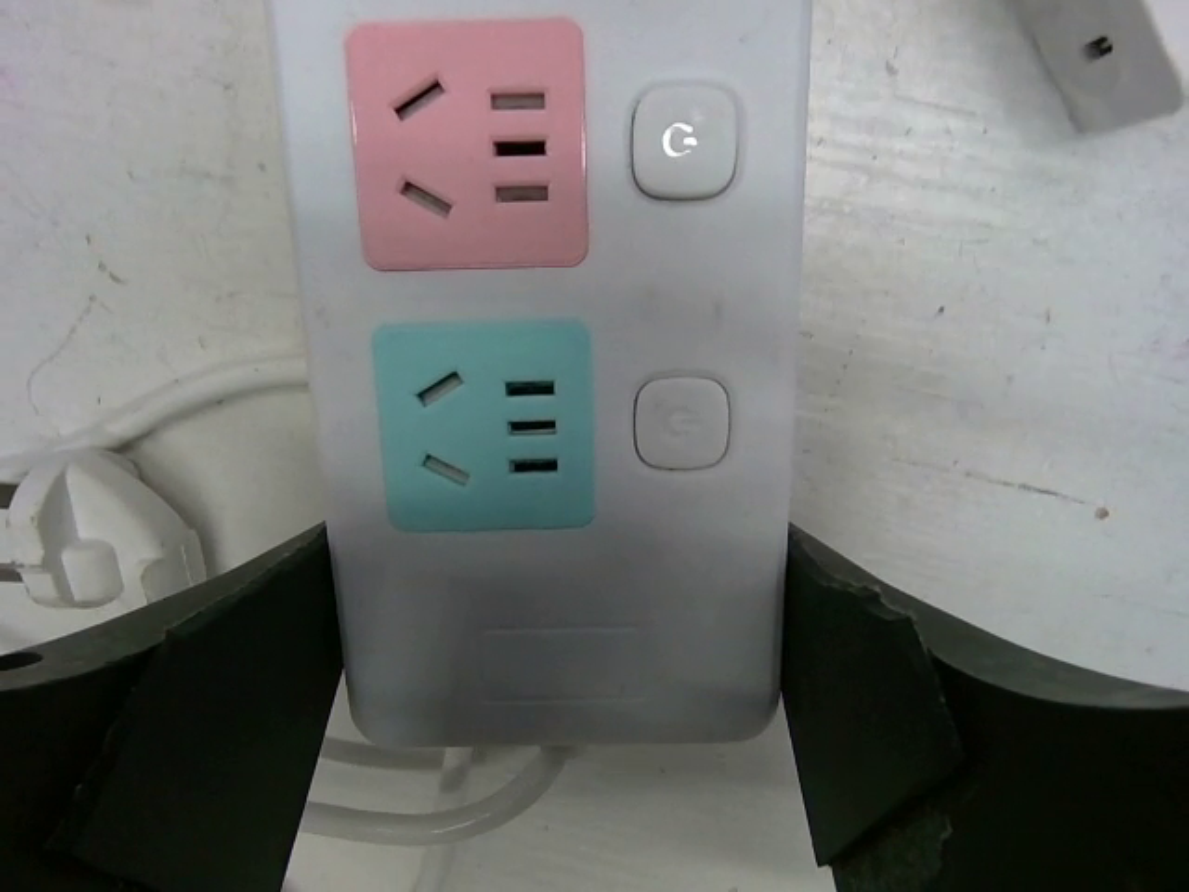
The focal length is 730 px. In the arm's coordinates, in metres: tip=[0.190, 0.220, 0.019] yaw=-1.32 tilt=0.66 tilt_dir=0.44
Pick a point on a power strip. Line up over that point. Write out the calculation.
Power strip: pixel (547, 190)
Spot straight below the gripper: (564, 537)
Error right in the picture: about 0.001 m
Error up in the picture: about 0.065 m
Picture right, in the arm's axes = (cos(yaw), sin(yaw)) = (cos(-1.32), sin(-1.32)) = (0.248, -0.969)
Picture up, in the arm's axes = (-sin(yaw), cos(yaw)) = (0.969, 0.248)
Move = error right * picture right + error up * picture up = 0.001 * (0.248, -0.969) + 0.065 * (0.969, 0.248) = (0.063, 0.015) m
Goal = tip + move = (0.190, 0.220) + (0.063, 0.015) = (0.253, 0.235) m
Distance to move = sqrt(0.063^2 + 0.015^2) = 0.065 m
Lined up to begin with (within 0.02 m)? 0.065 >= 0.02, so no
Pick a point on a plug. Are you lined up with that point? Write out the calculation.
Plug: pixel (93, 539)
Spot straight below the gripper: (564, 537)
Error right in the picture: about -0.109 m
Error up in the picture: about -0.007 m
Picture right, in the arm's axes = (cos(yaw), sin(yaw)) = (cos(-1.32), sin(-1.32)) = (0.248, -0.969)
Picture up, in the arm's axes = (-sin(yaw), cos(yaw)) = (0.969, 0.248)
Move = error right * picture right + error up * picture up = -0.109 * (0.248, -0.969) + (-0.007) * (0.969, 0.248) = (-0.034, 0.104) m
Goal = tip + move = (0.190, 0.220) + (-0.034, 0.104) = (0.156, 0.324) m
Distance to move = sqrt((-0.034)^2 + 0.104^2) = 0.109 m
Lined up (within 0.02 m)? 0.109 >= 0.02, so no
